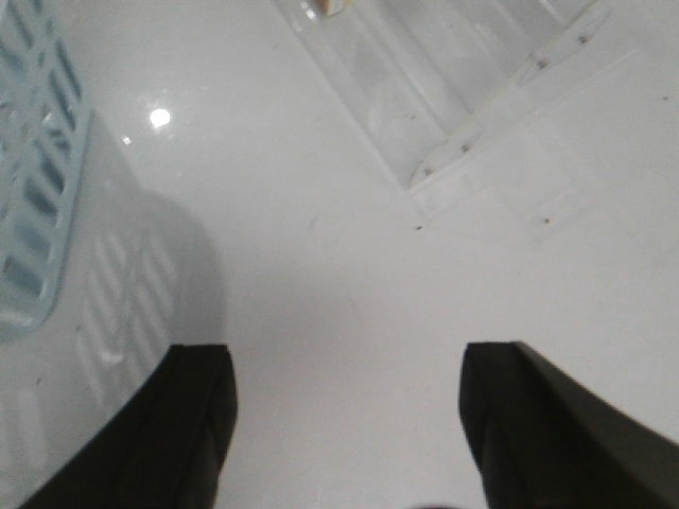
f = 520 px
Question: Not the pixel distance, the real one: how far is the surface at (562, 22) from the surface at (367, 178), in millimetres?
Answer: 210

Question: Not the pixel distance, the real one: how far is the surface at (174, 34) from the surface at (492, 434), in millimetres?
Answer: 372

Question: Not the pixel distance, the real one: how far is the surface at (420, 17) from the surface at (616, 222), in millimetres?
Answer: 209

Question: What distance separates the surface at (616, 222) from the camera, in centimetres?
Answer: 36.7

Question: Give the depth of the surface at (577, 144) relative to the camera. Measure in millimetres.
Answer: 382

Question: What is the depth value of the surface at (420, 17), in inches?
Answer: 16.0

